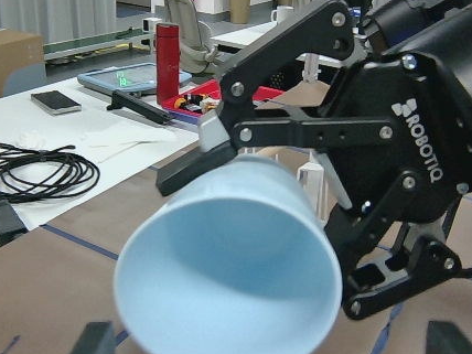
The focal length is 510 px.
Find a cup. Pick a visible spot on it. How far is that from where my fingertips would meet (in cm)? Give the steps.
Where the fingertips would meet: pixel (275, 331), depth ≈ 16.0 cm
Cup: pixel (227, 285), depth ≈ 22.0 cm
Forward = object depth - fingertip depth = 22.0 - 16.0 = 6.0 cm
Right of the fingertips ≈ -1.6 cm
Down from the fingertips ≈ 0.2 cm
Distance = √(forward² + right² + down²) = √(6.0² + (-1.6)² + 0.2²) = 6.2 cm
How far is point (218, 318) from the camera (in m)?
0.205
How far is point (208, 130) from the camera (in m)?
0.227
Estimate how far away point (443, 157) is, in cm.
22.8
